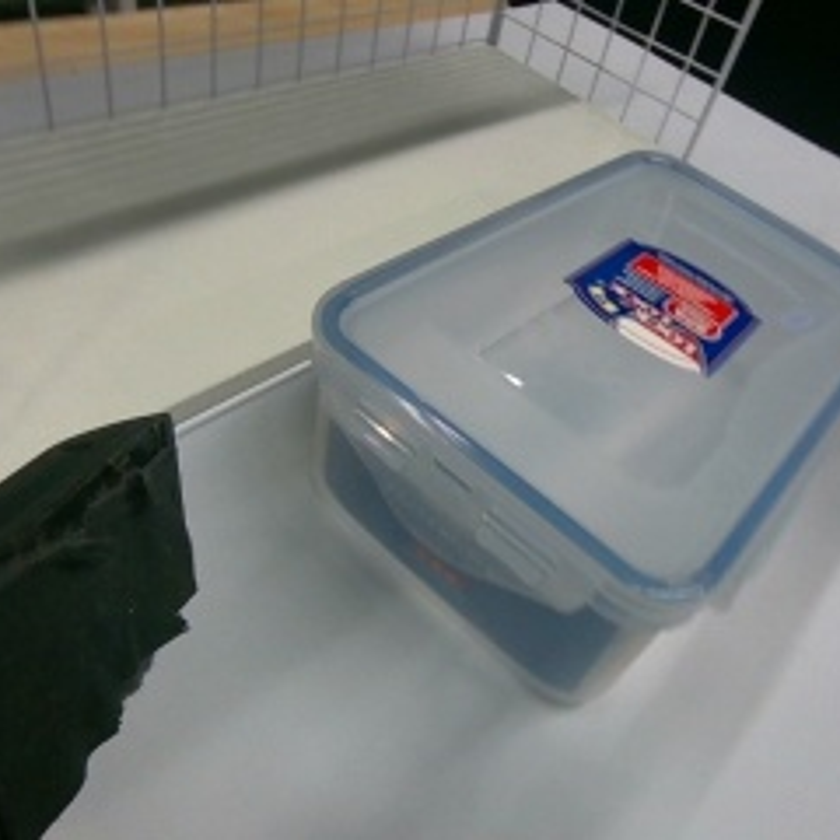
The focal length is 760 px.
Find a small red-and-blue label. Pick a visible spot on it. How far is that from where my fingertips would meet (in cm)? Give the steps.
Where the fingertips would meet: pixel (551, 470), depth: about 11.4 cm
Small red-and-blue label: pixel (663, 306), depth: about 23.3 cm
Ahead = object depth - fingertip depth = 23.3 - 11.4 = 11.9 cm
Right of the fingertips: about 4.4 cm
Down from the fingertips: about -4.3 cm
Distance = sqrt(ahead^2 + right^2 + down^2) = sqrt(11.9^2 + 4.4^2 + (-4.3)^2) = 13.4 cm
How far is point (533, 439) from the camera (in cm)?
18.5
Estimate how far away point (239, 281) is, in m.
0.28
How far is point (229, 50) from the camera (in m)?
0.40
